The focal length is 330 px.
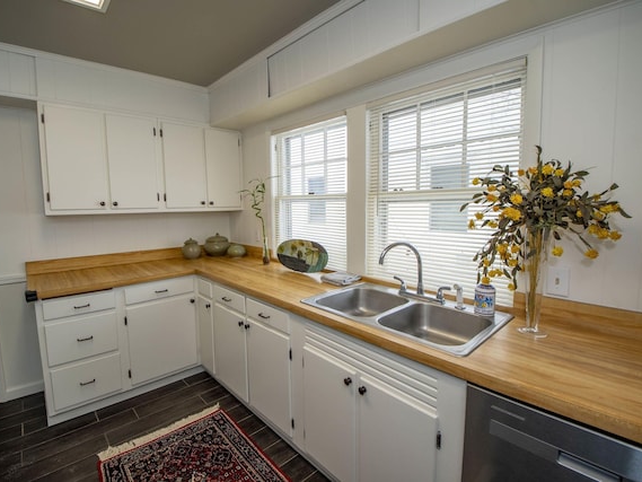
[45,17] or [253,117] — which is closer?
[45,17]

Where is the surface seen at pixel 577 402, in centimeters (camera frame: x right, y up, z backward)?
(67, -42, -88)

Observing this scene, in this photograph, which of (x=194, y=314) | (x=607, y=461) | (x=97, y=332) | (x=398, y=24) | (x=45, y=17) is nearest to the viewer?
(x=607, y=461)

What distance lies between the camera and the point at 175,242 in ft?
10.4

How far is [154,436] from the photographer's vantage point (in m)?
2.01

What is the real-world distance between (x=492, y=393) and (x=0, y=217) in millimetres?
3268

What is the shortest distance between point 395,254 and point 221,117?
1.96m

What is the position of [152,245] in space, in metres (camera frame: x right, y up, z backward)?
(-1.59, -0.04, -3.04)

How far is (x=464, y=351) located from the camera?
1168 mm

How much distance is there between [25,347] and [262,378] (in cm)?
200

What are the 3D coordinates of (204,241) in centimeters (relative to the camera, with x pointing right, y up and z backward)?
(-122, 0, -337)

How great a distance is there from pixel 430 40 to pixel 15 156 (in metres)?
2.95

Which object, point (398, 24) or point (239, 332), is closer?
point (398, 24)

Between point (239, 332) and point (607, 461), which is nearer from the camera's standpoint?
point (607, 461)

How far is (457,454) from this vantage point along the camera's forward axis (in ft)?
3.71

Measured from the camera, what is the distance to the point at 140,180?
8.82 feet

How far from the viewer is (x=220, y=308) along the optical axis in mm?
2390

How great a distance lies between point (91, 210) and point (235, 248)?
118cm

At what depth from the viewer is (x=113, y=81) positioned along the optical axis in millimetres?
2558

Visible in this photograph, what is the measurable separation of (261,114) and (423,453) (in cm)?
251

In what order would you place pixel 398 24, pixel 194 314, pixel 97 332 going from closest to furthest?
pixel 398 24 → pixel 97 332 → pixel 194 314

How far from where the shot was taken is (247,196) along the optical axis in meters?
3.25

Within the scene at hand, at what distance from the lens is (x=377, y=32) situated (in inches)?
63.4
